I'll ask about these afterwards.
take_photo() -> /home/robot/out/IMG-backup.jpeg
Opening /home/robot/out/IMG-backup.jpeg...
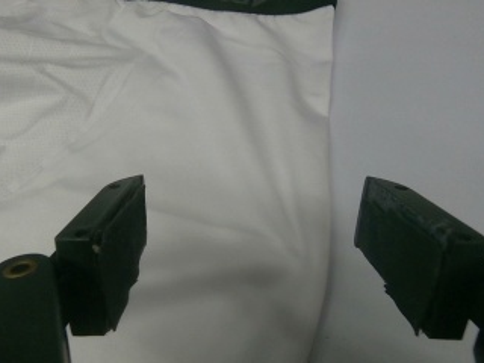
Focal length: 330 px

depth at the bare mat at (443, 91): 19.8 cm
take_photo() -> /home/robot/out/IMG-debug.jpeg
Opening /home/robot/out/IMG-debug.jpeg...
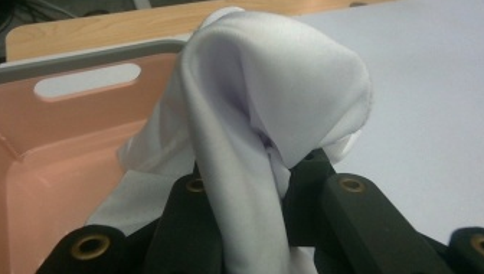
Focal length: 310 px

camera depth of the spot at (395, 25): 49.9 cm
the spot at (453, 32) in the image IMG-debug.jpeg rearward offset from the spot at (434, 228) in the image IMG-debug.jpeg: 21.6 cm
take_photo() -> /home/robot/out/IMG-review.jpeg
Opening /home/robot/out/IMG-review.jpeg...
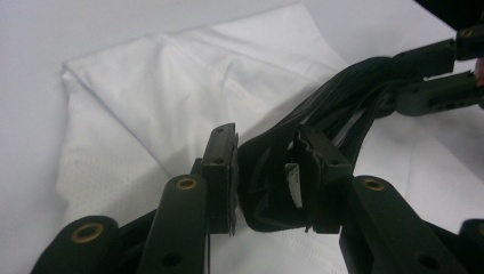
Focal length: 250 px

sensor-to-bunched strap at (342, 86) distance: 16.1 cm
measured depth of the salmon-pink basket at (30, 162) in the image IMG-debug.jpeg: 26.6 cm
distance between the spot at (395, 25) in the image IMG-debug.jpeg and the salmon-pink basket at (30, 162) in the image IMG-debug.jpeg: 52.7 cm
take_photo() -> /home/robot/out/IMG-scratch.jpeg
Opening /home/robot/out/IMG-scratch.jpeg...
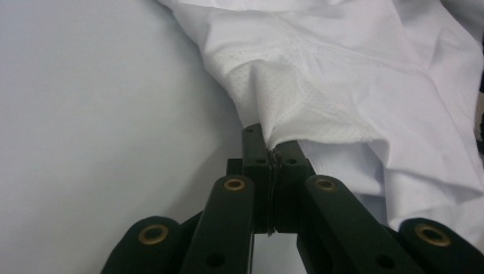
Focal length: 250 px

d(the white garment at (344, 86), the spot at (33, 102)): 18.1 cm
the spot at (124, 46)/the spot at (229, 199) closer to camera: The spot at (229, 199)
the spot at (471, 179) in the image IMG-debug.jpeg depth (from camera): 33.7 cm
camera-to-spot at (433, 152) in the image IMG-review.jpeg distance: 20.5 cm
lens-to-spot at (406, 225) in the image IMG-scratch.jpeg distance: 5.9 cm
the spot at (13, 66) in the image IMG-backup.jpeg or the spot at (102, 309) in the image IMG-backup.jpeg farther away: The spot at (13, 66) in the image IMG-backup.jpeg
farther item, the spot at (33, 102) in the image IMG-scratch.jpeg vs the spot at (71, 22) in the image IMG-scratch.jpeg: The spot at (71, 22) in the image IMG-scratch.jpeg
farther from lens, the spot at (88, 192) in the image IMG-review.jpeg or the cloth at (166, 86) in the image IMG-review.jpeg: The cloth at (166, 86) in the image IMG-review.jpeg
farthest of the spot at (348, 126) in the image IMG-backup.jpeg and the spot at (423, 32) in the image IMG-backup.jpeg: The spot at (423, 32) in the image IMG-backup.jpeg
